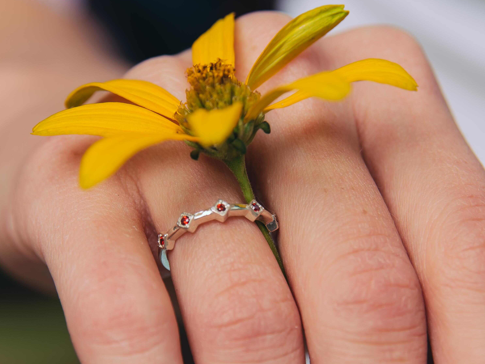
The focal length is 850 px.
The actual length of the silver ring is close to 0.02 m.
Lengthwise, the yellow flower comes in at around 0.07 m.
